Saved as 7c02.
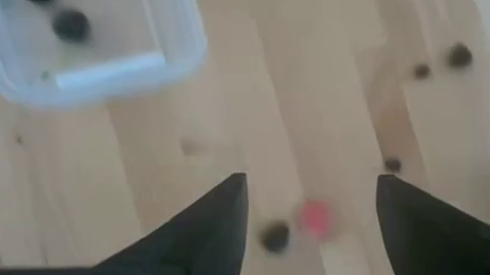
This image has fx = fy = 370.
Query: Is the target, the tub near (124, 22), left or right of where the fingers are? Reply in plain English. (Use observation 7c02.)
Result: Left, I think.
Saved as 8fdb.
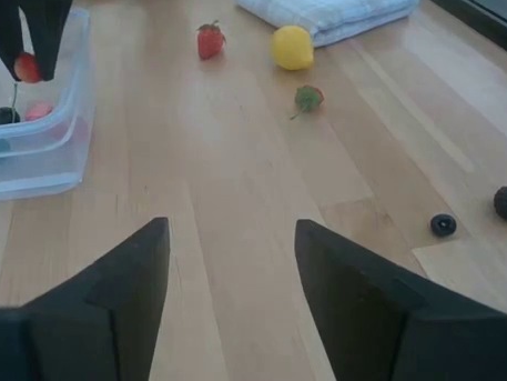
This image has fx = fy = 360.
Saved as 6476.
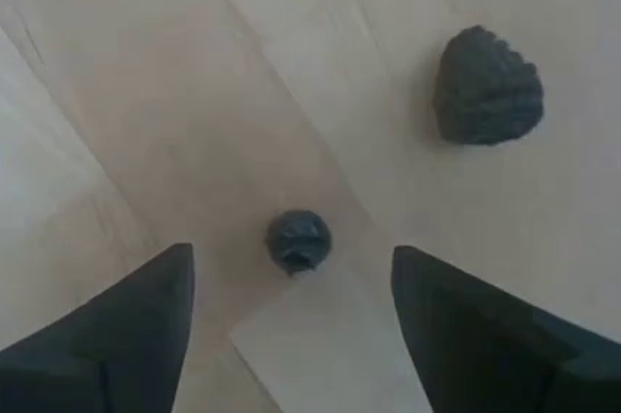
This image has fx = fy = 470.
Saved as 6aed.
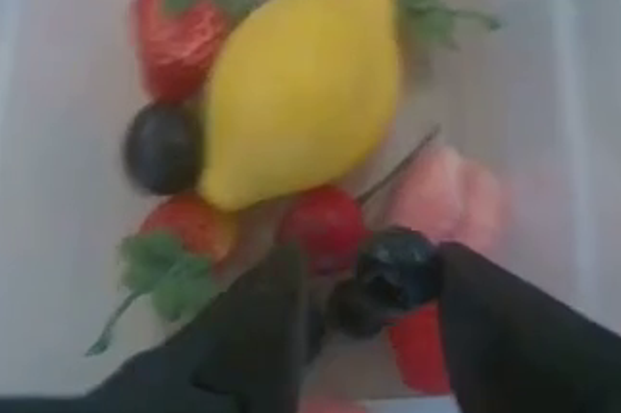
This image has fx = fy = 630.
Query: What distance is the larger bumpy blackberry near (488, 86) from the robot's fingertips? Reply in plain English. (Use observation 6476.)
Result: It measures 6 cm.
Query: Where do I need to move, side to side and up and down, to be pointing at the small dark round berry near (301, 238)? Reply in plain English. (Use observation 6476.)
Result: 0 cm to the left and 1 cm up should do it.
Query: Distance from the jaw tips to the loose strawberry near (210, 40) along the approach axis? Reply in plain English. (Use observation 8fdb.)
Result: The loose strawberry near (210, 40): 33 cm.
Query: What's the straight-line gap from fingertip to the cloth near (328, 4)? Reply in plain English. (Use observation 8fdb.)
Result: Approximately 38 cm.
